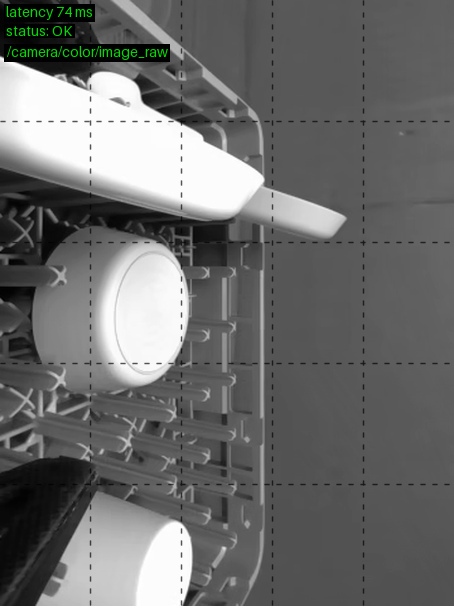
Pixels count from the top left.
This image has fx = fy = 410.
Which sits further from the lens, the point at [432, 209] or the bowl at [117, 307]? the point at [432, 209]
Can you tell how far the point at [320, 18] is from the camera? 0.594 m
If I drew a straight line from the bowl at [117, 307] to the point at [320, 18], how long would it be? 0.603 m
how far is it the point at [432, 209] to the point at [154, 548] 0.498 m
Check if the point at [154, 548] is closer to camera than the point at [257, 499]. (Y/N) Y
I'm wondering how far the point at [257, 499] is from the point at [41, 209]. 0.363 m
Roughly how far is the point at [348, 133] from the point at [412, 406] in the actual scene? 0.386 m
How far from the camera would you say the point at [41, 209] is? 0.283 m
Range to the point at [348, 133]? 0.575 m
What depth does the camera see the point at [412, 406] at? 0.541 m
